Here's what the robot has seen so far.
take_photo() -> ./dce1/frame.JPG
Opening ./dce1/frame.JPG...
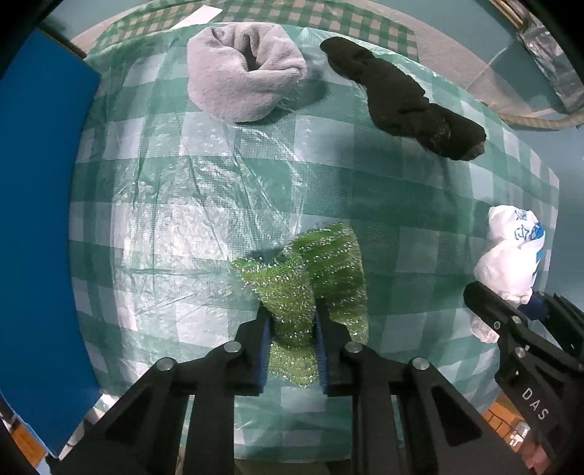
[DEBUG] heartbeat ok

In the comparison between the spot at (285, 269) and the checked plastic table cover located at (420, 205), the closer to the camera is the spot at (285, 269).
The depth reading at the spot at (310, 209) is 11.7 cm.
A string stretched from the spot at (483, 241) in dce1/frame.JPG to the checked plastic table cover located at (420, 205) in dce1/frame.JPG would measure 7.6 cm.
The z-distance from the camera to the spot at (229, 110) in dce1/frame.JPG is 10.0 cm.
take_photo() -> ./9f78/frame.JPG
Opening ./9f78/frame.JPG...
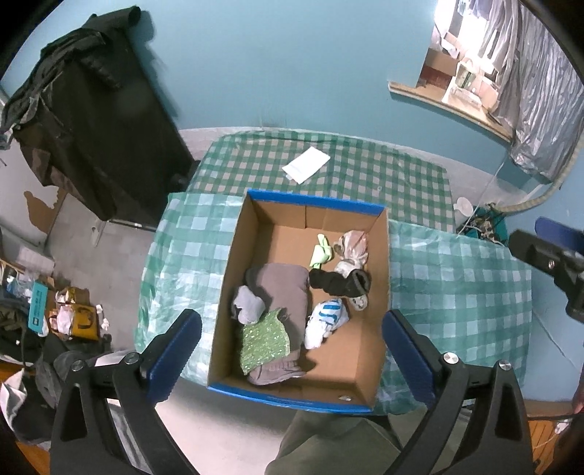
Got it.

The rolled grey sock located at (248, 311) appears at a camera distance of 31.1 cm.
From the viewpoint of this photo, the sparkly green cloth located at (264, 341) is 30.6 cm away.
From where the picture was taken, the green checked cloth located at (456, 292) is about 37.6 cm away.
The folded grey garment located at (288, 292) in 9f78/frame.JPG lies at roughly 36.3 cm from the camera.
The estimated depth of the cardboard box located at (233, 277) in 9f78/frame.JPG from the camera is 33.7 cm.
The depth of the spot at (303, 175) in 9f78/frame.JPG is 90.7 cm.
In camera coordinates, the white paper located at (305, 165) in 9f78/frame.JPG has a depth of 92.4 cm.
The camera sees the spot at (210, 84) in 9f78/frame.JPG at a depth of 73.3 cm.
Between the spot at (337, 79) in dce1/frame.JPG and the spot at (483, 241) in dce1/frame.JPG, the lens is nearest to the spot at (337, 79) in dce1/frame.JPG.
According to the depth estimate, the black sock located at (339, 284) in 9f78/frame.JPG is 34.3 cm from the camera.
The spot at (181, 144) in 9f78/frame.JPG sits 107.9 cm from the camera.
